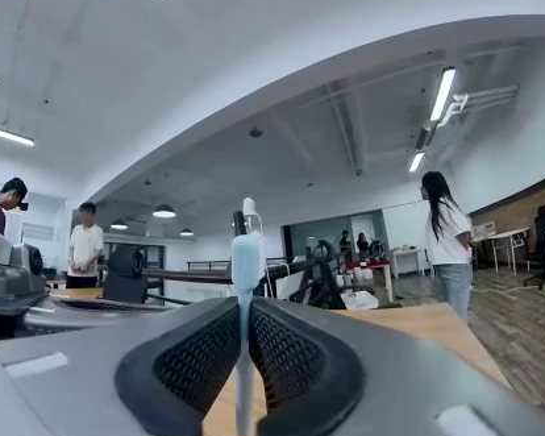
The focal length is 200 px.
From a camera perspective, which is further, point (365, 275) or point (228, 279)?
point (365, 275)

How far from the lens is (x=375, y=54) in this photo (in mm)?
922

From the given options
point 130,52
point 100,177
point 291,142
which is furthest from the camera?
point 291,142

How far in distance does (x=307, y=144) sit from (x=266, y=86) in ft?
10.44

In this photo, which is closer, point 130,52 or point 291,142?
point 130,52

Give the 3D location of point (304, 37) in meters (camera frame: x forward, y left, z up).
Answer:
(1.077, -0.268, 1.255)

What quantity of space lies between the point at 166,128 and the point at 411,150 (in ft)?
18.29

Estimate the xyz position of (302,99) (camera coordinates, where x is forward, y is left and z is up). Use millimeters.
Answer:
(2786, -503, 1834)

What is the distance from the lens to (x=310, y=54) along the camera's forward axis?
1.03 meters

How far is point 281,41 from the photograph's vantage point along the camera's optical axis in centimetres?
117.4

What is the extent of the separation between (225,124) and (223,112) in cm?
14.3

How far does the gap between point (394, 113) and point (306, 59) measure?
322.3cm

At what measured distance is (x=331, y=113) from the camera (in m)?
3.23

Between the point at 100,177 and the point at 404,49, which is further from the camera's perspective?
the point at 100,177

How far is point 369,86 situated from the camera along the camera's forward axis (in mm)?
2606

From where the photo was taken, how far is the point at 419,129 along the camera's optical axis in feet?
12.17

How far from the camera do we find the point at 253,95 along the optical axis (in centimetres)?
121.5

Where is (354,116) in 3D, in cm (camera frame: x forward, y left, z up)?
(320.2, -151.8, 177.3)

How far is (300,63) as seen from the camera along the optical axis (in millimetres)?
1047

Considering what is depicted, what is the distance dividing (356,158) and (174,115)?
432.8cm

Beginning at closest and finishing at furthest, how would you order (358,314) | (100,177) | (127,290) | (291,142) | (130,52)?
(127,290), (358,314), (130,52), (100,177), (291,142)

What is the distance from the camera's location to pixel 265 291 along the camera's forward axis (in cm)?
107.7

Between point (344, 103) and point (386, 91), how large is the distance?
764 mm
